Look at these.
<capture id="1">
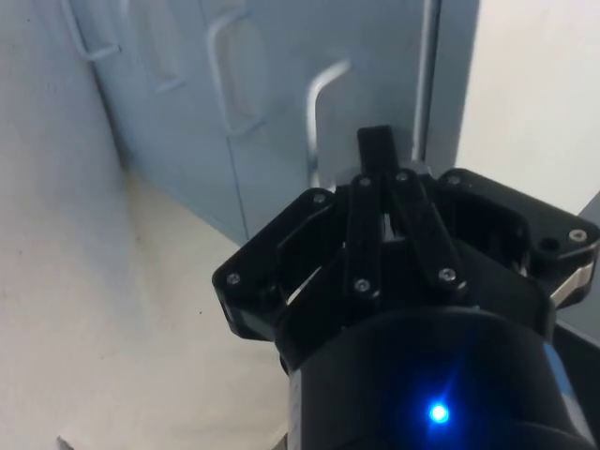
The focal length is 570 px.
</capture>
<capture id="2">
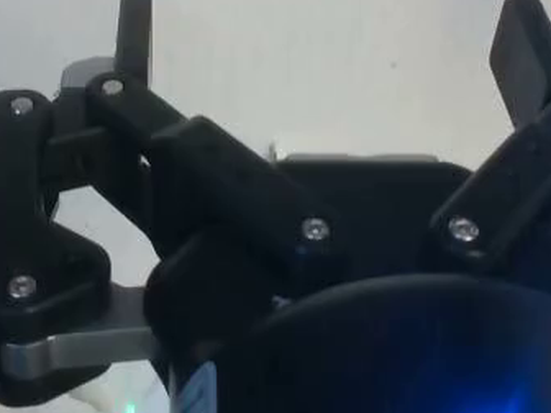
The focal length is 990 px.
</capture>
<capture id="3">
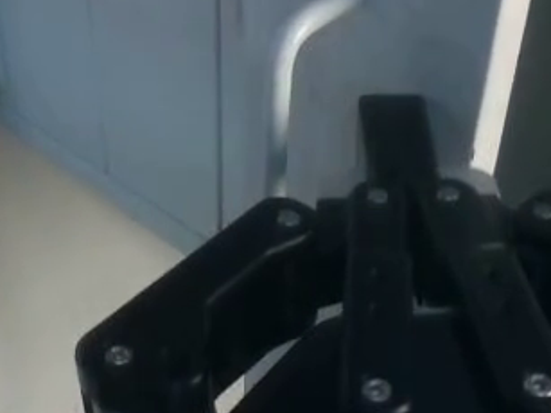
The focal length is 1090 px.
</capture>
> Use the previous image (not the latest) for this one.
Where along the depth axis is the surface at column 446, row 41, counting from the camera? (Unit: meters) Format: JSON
{"result_m": 0.667}
